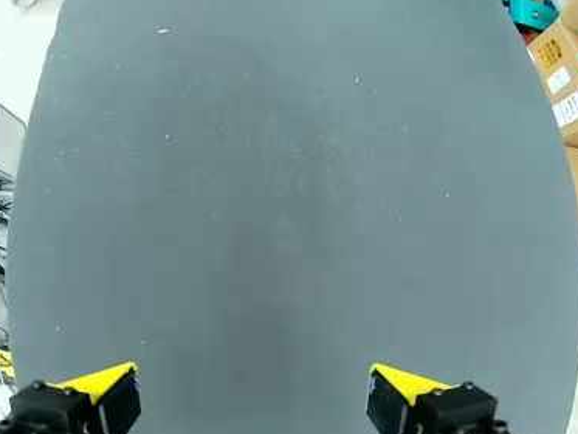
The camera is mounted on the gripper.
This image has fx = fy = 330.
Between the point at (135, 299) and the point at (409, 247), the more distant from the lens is the point at (409, 247).
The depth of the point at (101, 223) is 23.8 cm.
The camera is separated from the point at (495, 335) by 27.2 cm.
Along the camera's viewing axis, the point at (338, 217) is 26.8 cm out.
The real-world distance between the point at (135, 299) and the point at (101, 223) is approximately 7.1 cm.
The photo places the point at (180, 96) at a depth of 26.9 cm.
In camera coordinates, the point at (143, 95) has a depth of 26.5 cm.
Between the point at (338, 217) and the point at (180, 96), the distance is 17.6 cm.
